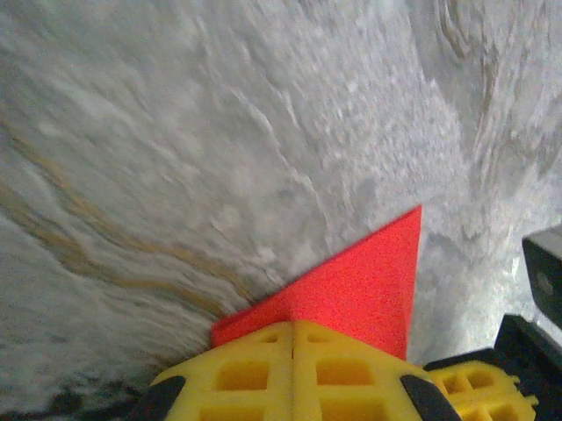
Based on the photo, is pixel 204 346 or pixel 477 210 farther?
pixel 477 210

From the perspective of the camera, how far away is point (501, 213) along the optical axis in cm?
23.2

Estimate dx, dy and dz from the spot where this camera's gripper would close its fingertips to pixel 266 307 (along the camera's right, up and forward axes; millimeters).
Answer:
(-6, 11, -9)

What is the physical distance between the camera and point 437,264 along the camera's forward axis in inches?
6.53

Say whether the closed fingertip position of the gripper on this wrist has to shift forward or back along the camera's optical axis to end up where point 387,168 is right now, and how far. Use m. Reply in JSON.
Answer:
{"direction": "forward", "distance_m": 0.019}

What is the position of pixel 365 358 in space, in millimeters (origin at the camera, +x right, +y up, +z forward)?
(16, -30, 70)

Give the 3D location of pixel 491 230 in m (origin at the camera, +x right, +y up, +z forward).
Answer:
(0.134, -0.012, 0.222)

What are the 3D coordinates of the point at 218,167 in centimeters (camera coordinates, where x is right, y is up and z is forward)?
(-1.3, 0.8, 6.7)

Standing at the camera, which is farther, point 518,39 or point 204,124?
point 518,39

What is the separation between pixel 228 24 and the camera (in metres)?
0.061

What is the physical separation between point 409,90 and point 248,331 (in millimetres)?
88

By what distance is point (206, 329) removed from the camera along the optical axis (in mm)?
74

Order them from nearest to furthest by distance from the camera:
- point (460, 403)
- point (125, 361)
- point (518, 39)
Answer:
point (125, 361)
point (460, 403)
point (518, 39)

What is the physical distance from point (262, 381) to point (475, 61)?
146 mm

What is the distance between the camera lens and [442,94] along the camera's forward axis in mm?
127

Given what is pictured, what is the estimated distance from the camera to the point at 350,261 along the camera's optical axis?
0.352 ft

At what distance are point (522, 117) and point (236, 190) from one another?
22.0cm

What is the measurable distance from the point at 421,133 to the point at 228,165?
8.2cm

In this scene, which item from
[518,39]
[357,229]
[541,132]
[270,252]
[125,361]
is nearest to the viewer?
[125,361]

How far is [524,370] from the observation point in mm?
156

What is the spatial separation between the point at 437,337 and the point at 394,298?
8.1 centimetres

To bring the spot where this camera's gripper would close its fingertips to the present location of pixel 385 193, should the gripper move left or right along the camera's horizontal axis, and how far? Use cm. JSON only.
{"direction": "right", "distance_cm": 3.2}

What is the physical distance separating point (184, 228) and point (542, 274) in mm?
158

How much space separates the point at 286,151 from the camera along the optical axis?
0.257 feet

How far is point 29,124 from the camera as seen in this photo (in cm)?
4.5

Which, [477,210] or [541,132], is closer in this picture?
[477,210]

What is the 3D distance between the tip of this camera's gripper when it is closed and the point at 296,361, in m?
0.026
